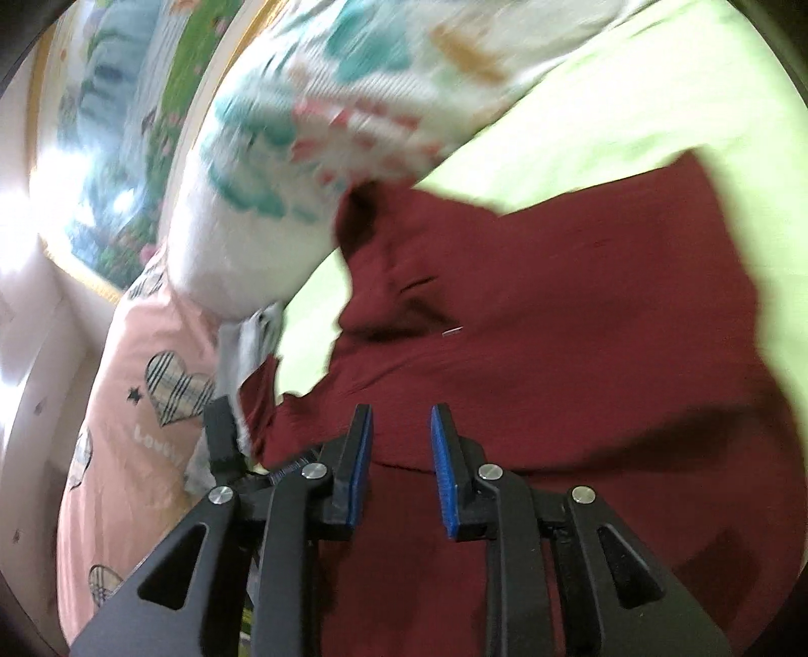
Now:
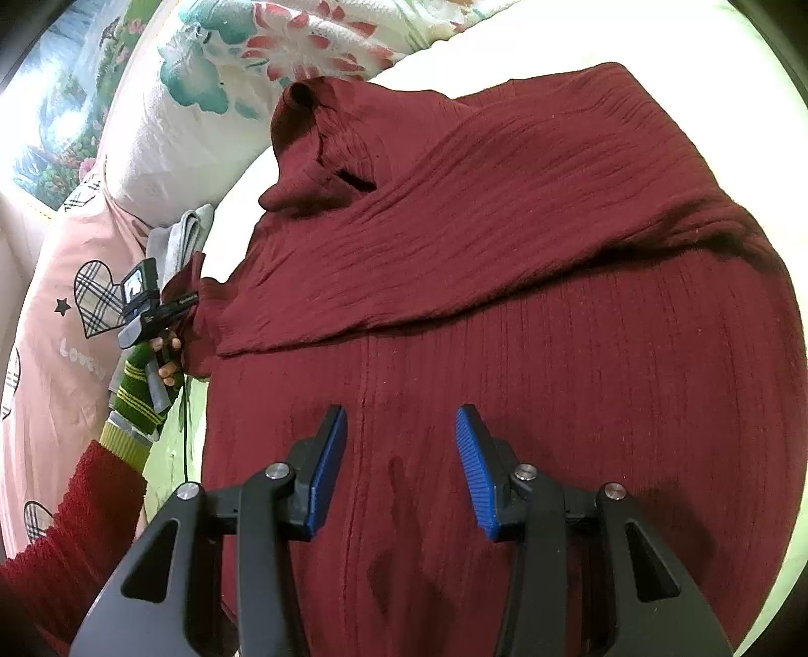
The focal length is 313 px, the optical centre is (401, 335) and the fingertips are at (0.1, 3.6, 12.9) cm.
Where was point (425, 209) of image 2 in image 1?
[491, 340]
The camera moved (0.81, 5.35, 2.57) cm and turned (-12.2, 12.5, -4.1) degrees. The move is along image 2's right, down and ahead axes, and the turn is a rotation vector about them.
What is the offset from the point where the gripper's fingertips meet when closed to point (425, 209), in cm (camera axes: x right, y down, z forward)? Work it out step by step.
In image 1: (491, 340)
Lens distortion: too large to triangulate
Depth: about 19.0 cm
Right of the camera: about 1.5 cm
Down from the camera: about -8.0 cm
From the fingertips = (right, down, depth) - fingertips = (1.5, -8.0, 19.0) - (0.1, 3.6, 12.9) = (1.4, -11.6, 6.1) cm
Would the fingertips close on that exact spot? no
